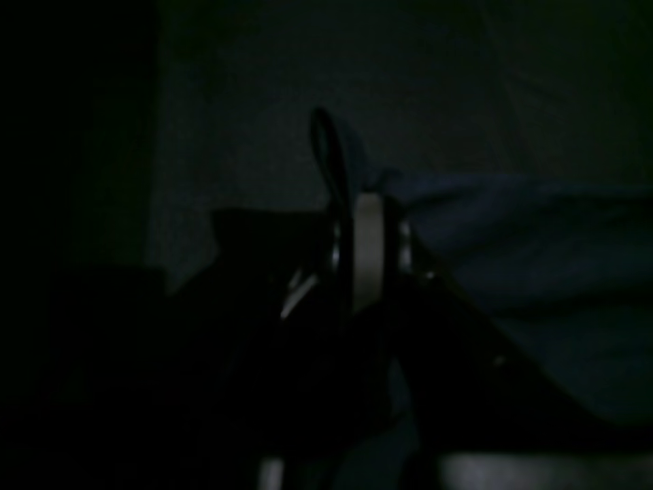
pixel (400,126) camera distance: 9.8 in
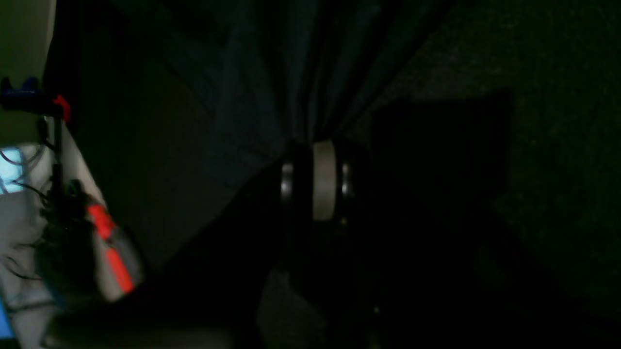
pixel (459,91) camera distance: 4.3 in
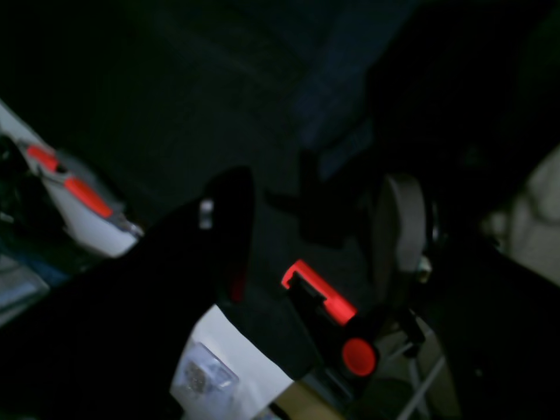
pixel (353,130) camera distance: 7.9 in
